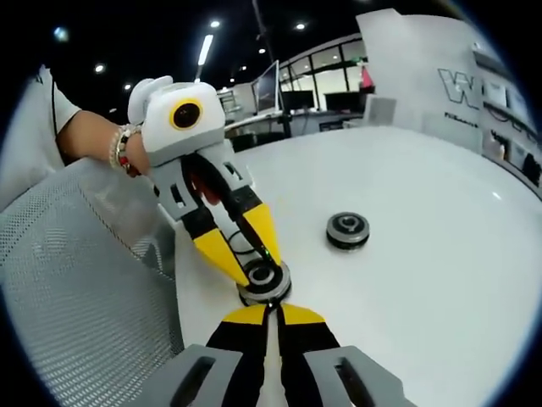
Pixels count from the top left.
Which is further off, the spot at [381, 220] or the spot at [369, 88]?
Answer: spot at [369, 88]
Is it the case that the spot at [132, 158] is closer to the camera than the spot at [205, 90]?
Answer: Nope.
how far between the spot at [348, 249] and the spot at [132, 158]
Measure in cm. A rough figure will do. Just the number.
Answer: 24
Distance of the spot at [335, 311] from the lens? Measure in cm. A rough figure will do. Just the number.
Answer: 11
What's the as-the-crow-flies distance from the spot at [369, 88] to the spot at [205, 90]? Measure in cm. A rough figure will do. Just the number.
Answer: 249
